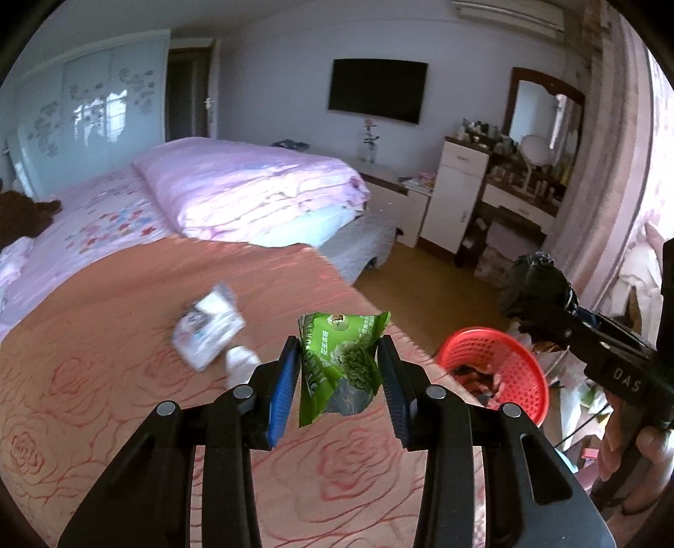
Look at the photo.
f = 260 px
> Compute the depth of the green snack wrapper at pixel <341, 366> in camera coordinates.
4.0 inches
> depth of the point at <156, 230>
26.5 inches
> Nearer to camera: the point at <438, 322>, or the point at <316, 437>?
The point at <316, 437>
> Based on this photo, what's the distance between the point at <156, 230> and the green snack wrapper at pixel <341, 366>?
32.8 inches
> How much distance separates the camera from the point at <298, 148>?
87.3 inches
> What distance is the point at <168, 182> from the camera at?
28.9 inches
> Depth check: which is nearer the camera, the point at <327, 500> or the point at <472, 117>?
The point at <327, 500>
